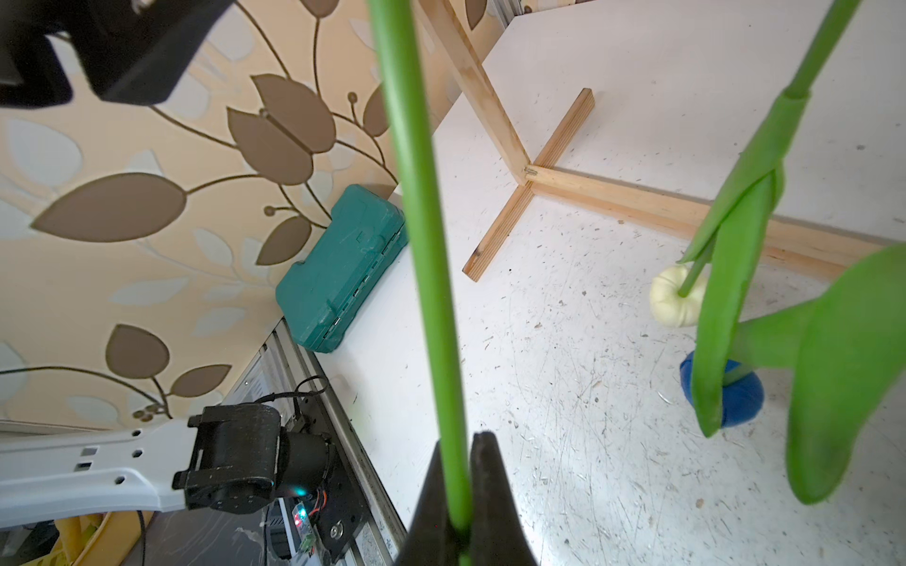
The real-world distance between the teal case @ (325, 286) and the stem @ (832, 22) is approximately 513 mm.
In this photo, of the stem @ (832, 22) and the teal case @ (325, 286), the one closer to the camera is the stem.
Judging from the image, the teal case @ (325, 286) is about 240 mm long.
